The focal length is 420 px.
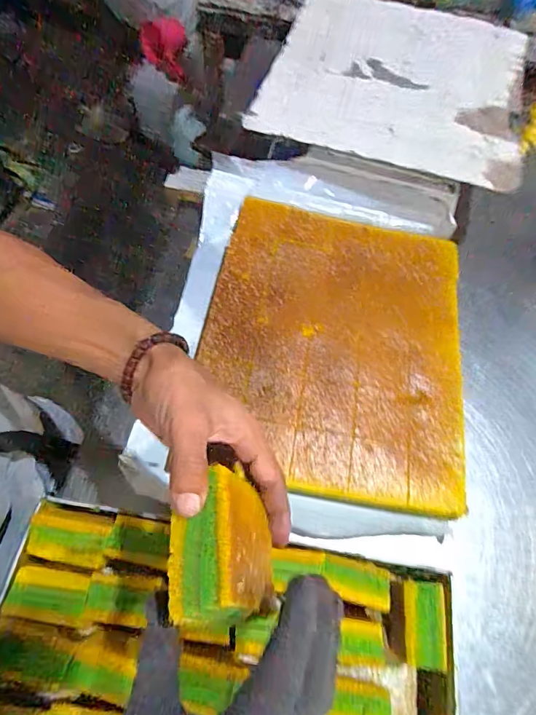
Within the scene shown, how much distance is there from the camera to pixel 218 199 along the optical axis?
69.2 centimetres

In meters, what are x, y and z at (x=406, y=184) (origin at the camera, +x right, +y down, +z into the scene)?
(0.220, -0.276, 0.670)

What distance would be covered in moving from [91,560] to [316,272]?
0.468 m

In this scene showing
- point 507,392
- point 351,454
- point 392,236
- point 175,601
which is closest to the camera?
point 175,601

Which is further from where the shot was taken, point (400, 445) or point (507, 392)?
point (507, 392)

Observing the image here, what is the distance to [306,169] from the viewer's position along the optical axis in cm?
68.0

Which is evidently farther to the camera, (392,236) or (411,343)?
(392,236)

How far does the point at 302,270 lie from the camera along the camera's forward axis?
634mm

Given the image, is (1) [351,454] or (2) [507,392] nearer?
(1) [351,454]

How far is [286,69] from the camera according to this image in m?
0.744

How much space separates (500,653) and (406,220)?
595 mm

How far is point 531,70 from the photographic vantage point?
878 millimetres

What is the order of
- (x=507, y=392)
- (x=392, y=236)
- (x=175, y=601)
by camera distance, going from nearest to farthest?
(x=175, y=601)
(x=507, y=392)
(x=392, y=236)

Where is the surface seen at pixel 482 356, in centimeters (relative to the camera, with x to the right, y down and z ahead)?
(31.8, -0.2, 62.1)

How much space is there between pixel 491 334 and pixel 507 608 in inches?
14.19

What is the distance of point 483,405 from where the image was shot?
59.6cm

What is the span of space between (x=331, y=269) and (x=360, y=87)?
33.3cm

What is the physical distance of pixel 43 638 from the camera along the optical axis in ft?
1.279

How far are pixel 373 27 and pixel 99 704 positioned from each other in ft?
3.752

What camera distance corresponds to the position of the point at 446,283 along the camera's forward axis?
64.7 centimetres

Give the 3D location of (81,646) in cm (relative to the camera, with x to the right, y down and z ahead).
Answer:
(-17.3, 26.8, 38.9)

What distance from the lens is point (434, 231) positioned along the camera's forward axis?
681 mm

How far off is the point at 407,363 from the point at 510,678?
37.1cm
